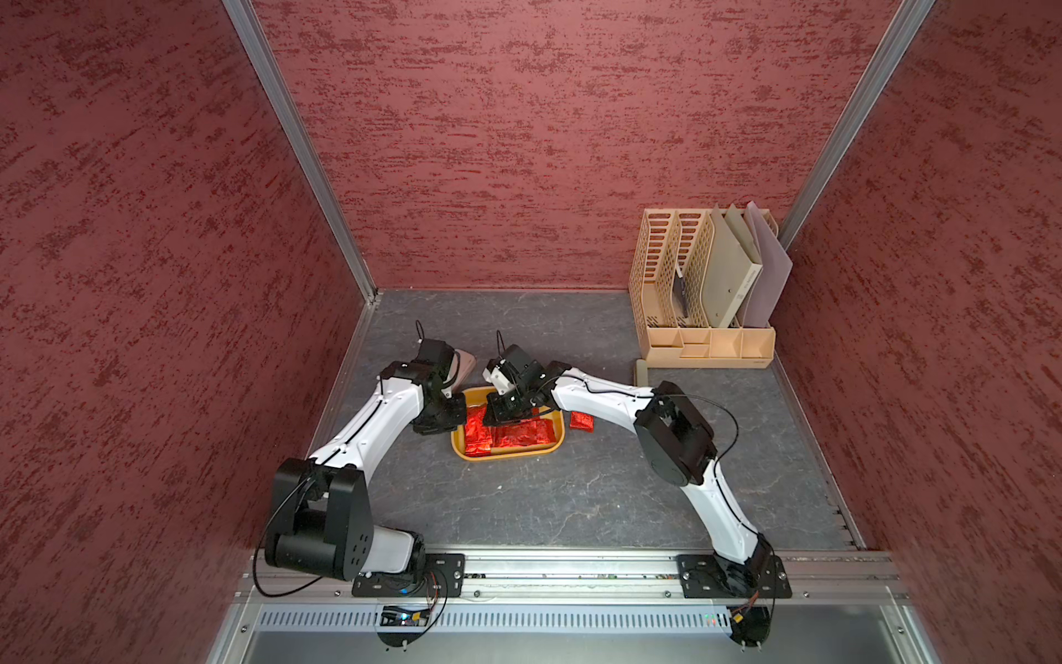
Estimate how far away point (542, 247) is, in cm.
114.9
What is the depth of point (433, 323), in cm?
115.9
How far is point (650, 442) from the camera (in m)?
0.552
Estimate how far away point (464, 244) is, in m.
1.140
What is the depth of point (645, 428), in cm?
54.2
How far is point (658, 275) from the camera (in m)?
1.210
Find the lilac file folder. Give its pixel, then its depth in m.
(762, 305), 1.026 m
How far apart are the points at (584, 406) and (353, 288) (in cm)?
87.0
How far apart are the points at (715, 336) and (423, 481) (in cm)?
79.0
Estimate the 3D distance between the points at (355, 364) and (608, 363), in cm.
68.5
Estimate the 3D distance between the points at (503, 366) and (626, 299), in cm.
57.0
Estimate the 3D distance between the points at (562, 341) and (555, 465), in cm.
35.7
